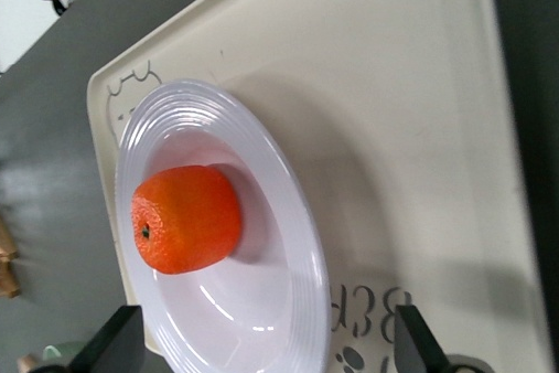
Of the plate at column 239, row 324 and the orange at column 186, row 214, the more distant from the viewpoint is the plate.
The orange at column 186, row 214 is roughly seven centimetres across.
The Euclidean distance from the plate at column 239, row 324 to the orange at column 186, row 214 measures eleven centimetres.
